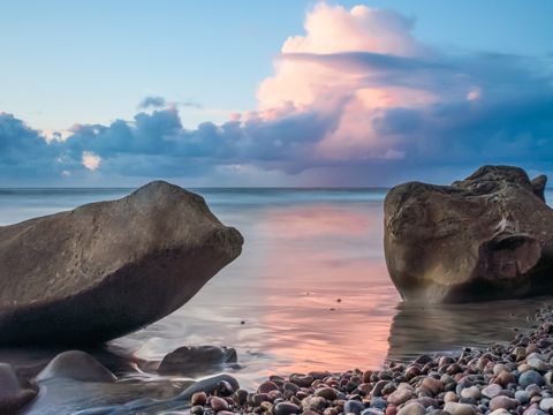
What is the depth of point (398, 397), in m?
4.176
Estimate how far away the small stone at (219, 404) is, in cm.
445.7
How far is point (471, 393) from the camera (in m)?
4.098
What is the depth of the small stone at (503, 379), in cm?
431.6
